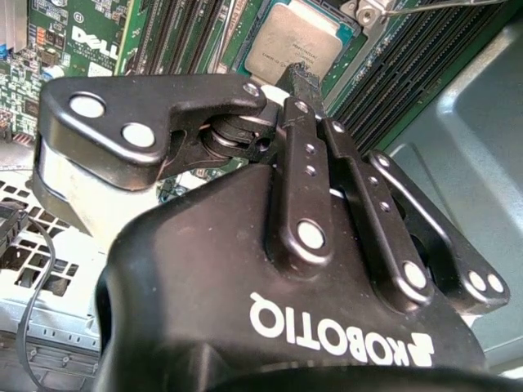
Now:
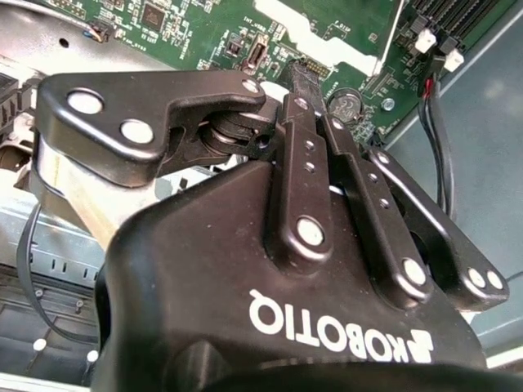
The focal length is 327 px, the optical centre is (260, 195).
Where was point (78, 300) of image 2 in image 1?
[64, 356]
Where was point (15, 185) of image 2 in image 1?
[15, 282]
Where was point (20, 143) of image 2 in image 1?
[20, 243]
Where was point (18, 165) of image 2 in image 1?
[18, 262]
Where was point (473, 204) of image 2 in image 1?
hidden
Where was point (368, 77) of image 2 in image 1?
hidden
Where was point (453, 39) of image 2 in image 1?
hidden
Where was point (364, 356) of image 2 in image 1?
on the gripper
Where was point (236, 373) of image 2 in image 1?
on the gripper
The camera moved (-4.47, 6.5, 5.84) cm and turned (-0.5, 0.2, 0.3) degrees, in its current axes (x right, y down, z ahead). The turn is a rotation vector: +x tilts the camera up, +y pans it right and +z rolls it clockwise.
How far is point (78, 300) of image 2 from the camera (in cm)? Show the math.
Same point in image 1: (64, 356)
Lens distortion: small
Without the rotation = (64, 356) rotated by (0.5, -0.2, -0.3) degrees = (64, 354)
Disparity in y = 354 - 300 = 54 px
Pixels from centre = 354 - 195 = 159 px
Depth = (focal length × move down - pixels from centre × move ahead) / disparity = (327 × 6.5 - 159 × 5.84) / 54 = (2125.5 - 928.56) / 54 = 1196.94 / 54 = 22.2 cm
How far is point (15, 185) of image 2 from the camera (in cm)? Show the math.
Same point in image 1: (15, 282)
Lens distortion: too large to triangulate
Depth ≈ 16.6 cm
